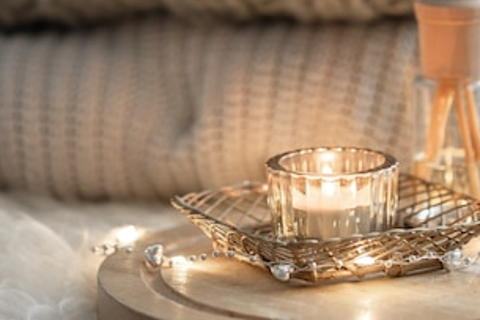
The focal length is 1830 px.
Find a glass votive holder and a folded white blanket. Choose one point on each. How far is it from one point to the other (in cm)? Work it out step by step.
Glass votive holder: at (332, 193), depth ~ 81.2 cm
Folded white blanket: at (214, 101), depth ~ 99.4 cm
Difference in the image plane ~ 6.8 cm
Depth difference = 99.4 - 81.2 = 18.2 cm
Total distance = sqrt(difference in the image plane**2 + depth difference**2) = sqrt(6.8**2 + 18.2**2) = 19.4 cm
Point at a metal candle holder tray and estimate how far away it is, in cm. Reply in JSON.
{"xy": [342, 257], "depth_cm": 78.9}
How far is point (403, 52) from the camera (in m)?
0.966
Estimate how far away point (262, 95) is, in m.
0.984
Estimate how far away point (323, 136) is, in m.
0.975
